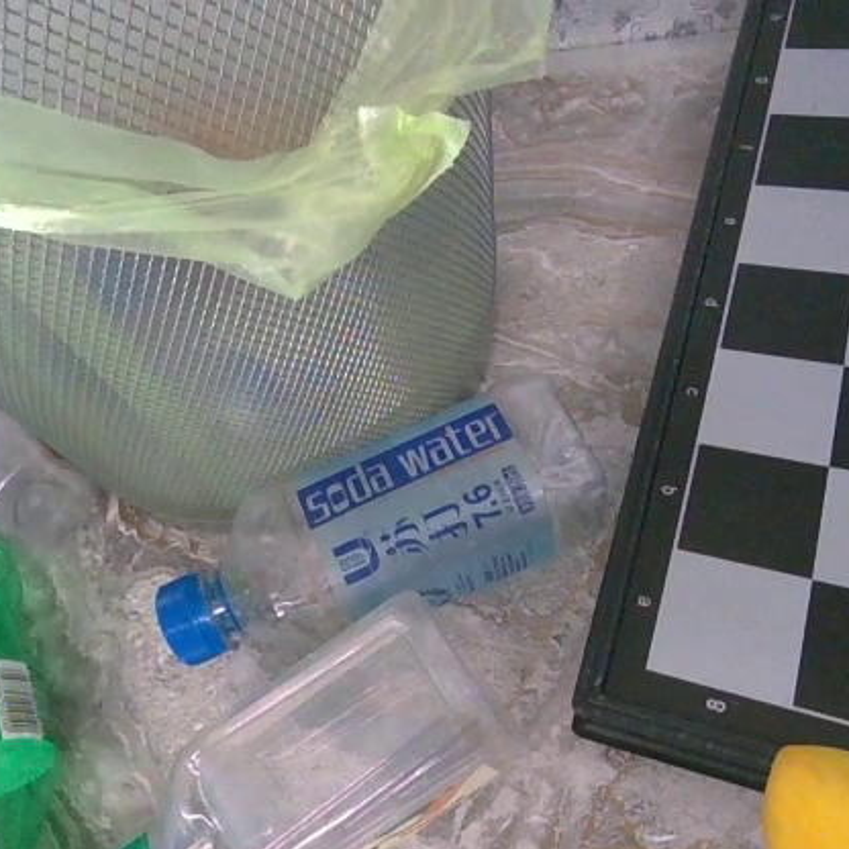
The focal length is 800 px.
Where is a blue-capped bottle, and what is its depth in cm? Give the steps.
Location: (474, 494)
Edges: (162, 630), (587, 445)
Size in pixels = √((587 − 162)² + (630 − 445)²) = 464 px
Actual size ≈ 16.0 cm
Distance from the camera = focal length × actual size ÷ size in pixels = 800 × 16.0 ÷ 464 = 27.6 cm
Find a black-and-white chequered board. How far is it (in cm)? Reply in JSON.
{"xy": [809, 586], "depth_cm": 23.9}
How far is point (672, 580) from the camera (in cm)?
24.9
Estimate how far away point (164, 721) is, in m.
0.310
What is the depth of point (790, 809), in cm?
8.9
